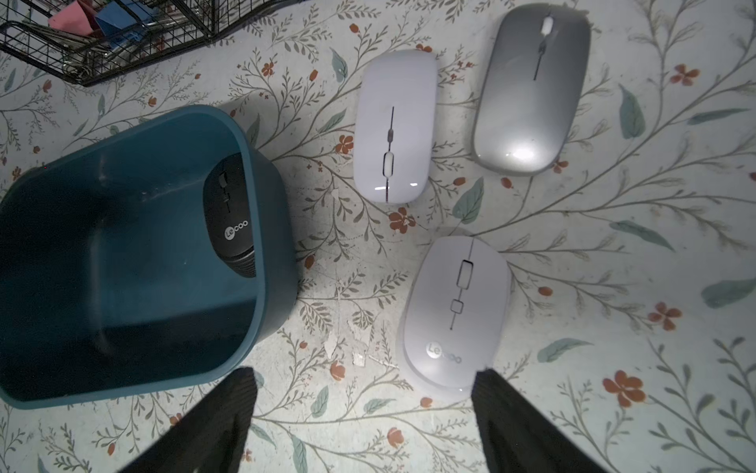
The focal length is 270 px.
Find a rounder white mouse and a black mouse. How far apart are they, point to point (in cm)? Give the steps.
Rounder white mouse: pixel (454, 315), depth ~ 16.0 cm
Black mouse: pixel (229, 218), depth ~ 20.1 cm
Gap in the image plane ~ 16.7 cm
Depth gap = 20.1 - 16.0 = 4.1 cm
Total distance = sqrt(gap in the image plane**2 + depth gap**2) = sqrt(16.7**2 + 4.1**2) = 17.2 cm
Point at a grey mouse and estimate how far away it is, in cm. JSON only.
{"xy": [532, 90], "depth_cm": 16.8}
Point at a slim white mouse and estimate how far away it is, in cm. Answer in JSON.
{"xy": [394, 127], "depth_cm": 18.8}
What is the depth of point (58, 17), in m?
0.275
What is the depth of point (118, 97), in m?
0.296
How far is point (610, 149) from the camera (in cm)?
17.5
